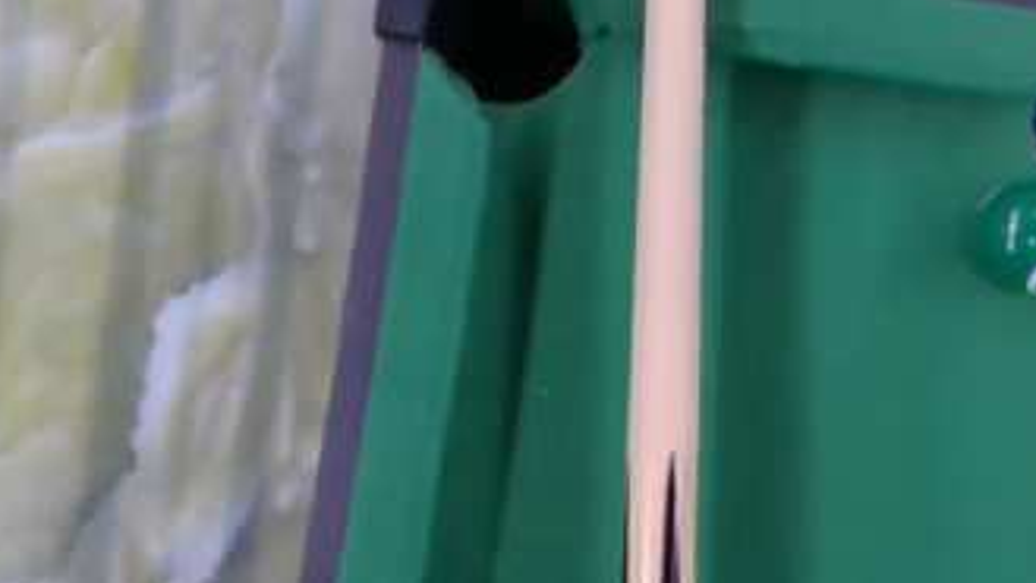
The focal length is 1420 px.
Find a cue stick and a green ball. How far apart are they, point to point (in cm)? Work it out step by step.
Cue stick: at (662, 480), depth ~ 32.0 cm
Green ball: at (1024, 228), depth ~ 32.7 cm
Gap across the image ~ 10.1 cm
Depth gap = 32.7 - 32.0 = 0.7 cm
Total distance = sqrt(gap across the image**2 + depth gap**2) = sqrt(10.1**2 + 0.7**2) = 10.1 cm
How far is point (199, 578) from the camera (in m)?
0.409
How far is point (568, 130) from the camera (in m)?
0.347
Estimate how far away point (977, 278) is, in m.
0.348
